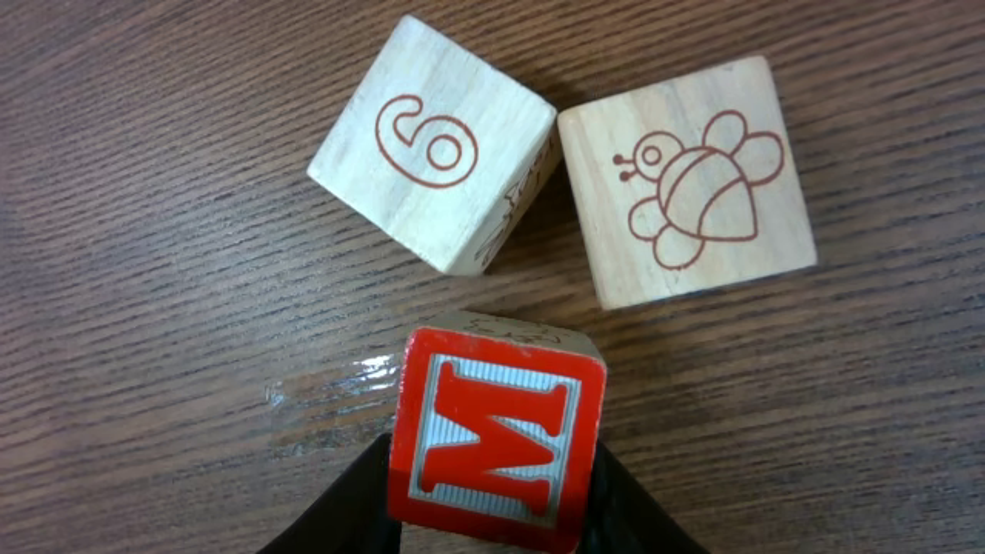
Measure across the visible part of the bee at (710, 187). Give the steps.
Actual size ≈ 2.1 cm
Endpoints: (629, 212), (782, 167)
Size in the image = √((782 − 629)² + (212 − 167)²) = 159 px
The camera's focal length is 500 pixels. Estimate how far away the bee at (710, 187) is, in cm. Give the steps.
Distance from the camera = focal length × actual size / size in the image = 500 × 2.1 / 159 = 6.6 cm
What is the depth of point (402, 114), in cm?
7.8
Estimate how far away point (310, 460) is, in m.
0.114
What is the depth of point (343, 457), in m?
0.112
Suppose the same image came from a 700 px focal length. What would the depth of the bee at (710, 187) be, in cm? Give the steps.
Distance from the camera = focal length × actual size / size in the image = 700 × 2.1 / 159 = 9.2 cm
